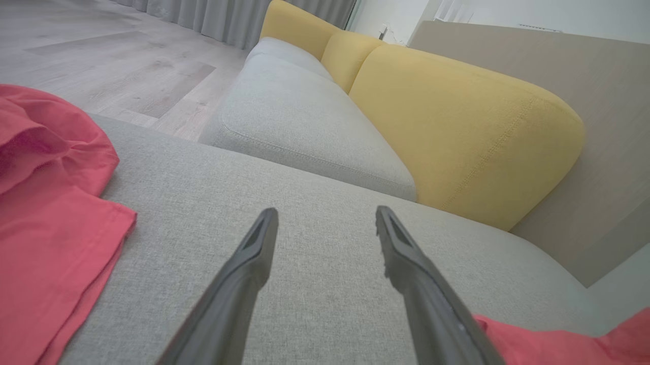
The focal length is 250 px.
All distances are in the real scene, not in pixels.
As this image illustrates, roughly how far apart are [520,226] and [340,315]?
80.4 centimetres

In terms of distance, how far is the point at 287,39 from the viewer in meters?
2.449

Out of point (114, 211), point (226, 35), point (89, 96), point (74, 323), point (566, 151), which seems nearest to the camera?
point (74, 323)

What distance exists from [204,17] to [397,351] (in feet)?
12.613

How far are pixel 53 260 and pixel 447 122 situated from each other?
2.660 feet

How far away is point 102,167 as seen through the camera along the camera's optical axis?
206 millimetres

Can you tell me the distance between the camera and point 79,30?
1.538 meters

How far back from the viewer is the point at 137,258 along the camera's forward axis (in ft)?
0.577

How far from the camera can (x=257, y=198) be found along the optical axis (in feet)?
0.935

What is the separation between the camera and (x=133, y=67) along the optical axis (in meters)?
1.390

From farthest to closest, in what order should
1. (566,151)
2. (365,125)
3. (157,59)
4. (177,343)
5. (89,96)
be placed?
(157,59) > (89,96) > (365,125) > (566,151) > (177,343)

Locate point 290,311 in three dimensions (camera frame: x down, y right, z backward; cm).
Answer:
(9.0, -2.7, -19.0)

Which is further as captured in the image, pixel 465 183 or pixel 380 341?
pixel 465 183

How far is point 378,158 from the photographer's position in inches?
26.06

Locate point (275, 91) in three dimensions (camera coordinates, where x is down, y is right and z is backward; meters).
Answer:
(-0.310, -0.149, -0.748)

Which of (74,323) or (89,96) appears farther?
(89,96)

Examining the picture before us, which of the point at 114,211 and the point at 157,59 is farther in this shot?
the point at 157,59

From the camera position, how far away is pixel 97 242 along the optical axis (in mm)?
166

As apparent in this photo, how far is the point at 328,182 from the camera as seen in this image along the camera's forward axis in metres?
0.407

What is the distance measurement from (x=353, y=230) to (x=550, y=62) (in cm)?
97.0

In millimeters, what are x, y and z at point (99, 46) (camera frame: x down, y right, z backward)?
(-914, -1395, -1446)

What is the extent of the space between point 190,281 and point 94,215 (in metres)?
0.085

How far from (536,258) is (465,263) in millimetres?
293
